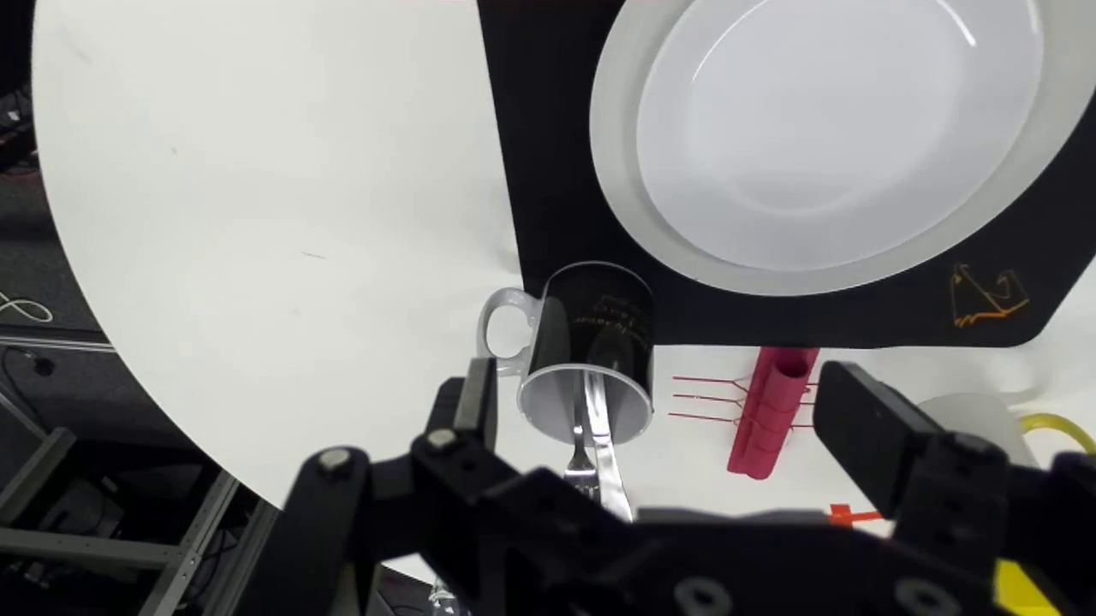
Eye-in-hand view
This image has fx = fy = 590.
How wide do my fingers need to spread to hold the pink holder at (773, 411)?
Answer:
4.4 centimetres
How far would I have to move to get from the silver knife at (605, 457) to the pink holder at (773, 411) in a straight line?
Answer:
16.9 centimetres
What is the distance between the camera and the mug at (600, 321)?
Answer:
37.6 centimetres
